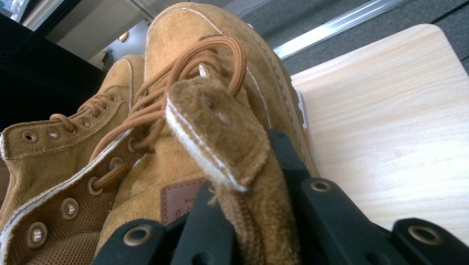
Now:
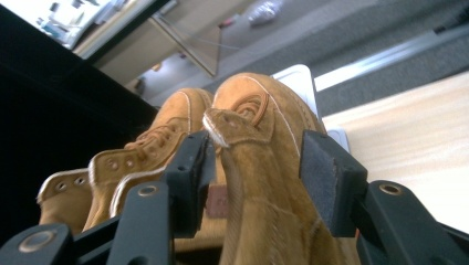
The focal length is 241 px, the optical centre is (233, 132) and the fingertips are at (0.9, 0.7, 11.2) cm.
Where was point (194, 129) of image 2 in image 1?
[135, 97]
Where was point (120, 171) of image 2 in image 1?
[39, 143]
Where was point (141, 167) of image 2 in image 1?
[68, 138]
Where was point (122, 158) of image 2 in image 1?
[42, 130]
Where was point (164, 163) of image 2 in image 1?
[98, 133]
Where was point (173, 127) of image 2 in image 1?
[111, 96]
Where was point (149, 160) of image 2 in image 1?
[80, 131]
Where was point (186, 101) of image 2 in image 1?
[128, 68]
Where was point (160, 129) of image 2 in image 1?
[97, 99]
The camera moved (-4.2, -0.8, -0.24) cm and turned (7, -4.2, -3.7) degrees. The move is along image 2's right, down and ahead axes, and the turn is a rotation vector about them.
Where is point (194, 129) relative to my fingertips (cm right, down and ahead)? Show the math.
Same point in image 1: (135, 97)
Lens distortion: small
With the camera's turn undone = (135, 97) rotated by (-7, 4.2, 3.7) degrees = (157, 122)
Disparity in x = 157 - 194 = -37 px
Pixels from centre = 157 - 233 = -76 px
Depth = (focal length * move right - pixels from centre * move ahead) / disparity = (241 * (-4.2) - (-76) * (-0.24)) / (-37) = (-1012.2 - 18.24) / (-37) = -1030.44 / (-37) = 27.8 cm
Right of the camera = (x - centre x) * depth / focal length = (194 - 233) * 27.8 / 241 = -4.5 cm
Down from the camera = (y - centre y) * depth / focal length = (129 - 132) * 27.8 / 241 = -0.3 cm
From the fingertips = (right, down, depth) - fingertips = (-4.5, -0.3, 27.8) - (0.9, 0.7, 11.2) = (-5.4, -1.0, 16.6) cm
Between the fingers? no
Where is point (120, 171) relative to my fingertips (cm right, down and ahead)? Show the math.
Same point in image 1: (39, 143)
Lens distortion: small
With the camera's turn undone = (39, 143) rotated by (-7, 4.2, 3.7) degrees = (64, 160)
Disparity in x = 64 - 120 = -56 px
Pixels from centre = 64 - 233 = -169 px
Depth = (focal length * move right - pixels from centre * move ahead) / disparity = (241 * (-4.2) - (-169) * (-0.24)) / (-56) = (-1012.2 - 40.56) / (-56) = -1052.76 / (-56) = 18.8 cm
Right of the camera = (x - centre x) * depth / focal length = (120 - 233) * 18.8 / 241 = -8.8 cm
Down from the camera = (y - centre y) * depth / focal length = (171 - 132) * 18.8 / 241 = 3.0 cm
From the fingertips = (right, down, depth) - fingertips = (-8.8, 3.0, 18.8) - (0.9, 0.7, 11.2) = (-9.7, 2.3, 7.6) cm
Between the fingers? no
